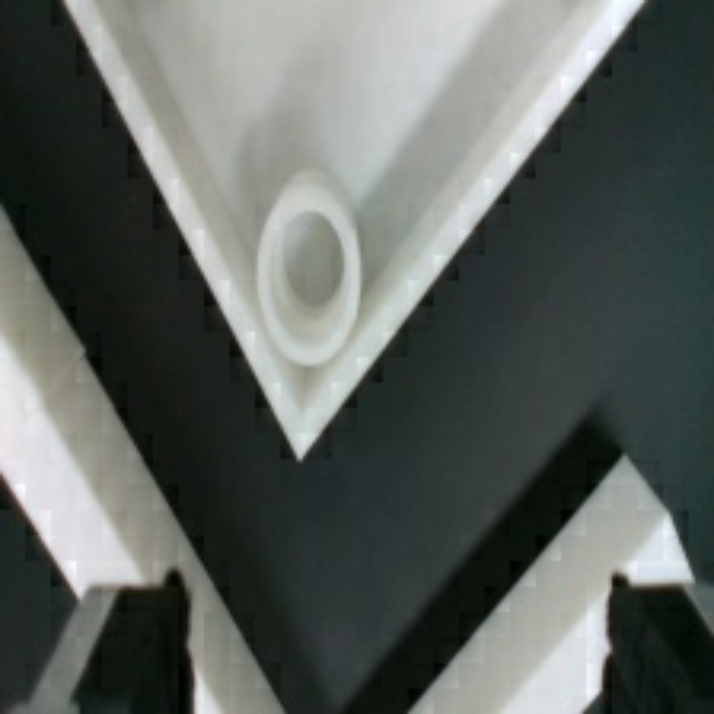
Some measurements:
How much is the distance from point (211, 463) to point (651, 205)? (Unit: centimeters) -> about 17.7 cm
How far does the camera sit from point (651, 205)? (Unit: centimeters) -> about 19.1 cm
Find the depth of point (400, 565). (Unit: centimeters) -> about 20.9 cm
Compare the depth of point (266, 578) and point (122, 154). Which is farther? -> point (266, 578)
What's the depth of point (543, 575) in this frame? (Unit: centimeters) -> about 20.0 cm
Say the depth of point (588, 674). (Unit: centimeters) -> about 18.8 cm
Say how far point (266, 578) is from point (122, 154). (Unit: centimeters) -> about 10.6 cm
